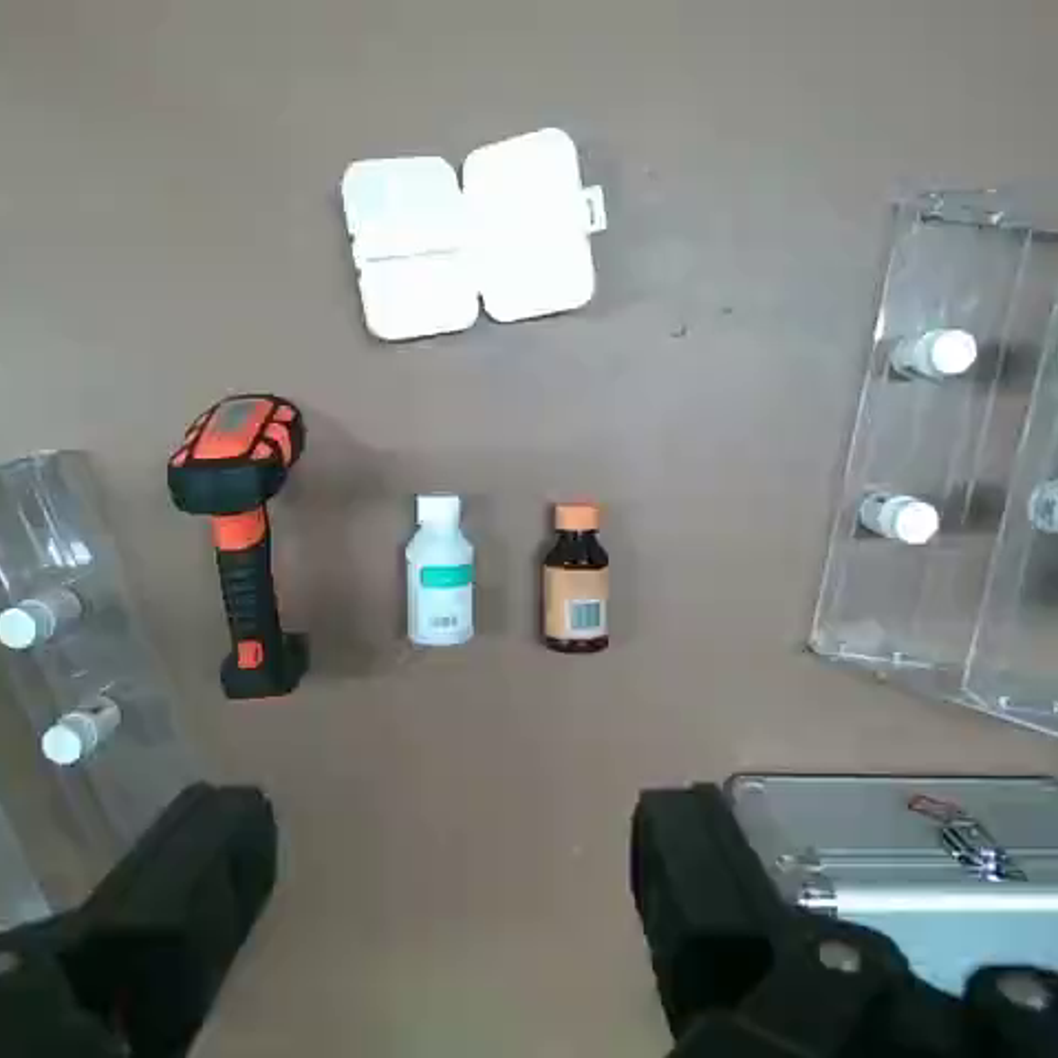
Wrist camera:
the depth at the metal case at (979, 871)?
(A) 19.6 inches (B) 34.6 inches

A

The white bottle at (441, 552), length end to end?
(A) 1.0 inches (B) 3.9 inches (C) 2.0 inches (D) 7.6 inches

B

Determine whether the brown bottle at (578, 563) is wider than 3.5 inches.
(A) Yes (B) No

B

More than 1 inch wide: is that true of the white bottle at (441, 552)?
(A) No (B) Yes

B

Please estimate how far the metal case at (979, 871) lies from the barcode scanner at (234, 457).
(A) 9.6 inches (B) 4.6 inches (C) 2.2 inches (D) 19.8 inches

D

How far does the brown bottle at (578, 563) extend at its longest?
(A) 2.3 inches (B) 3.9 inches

B

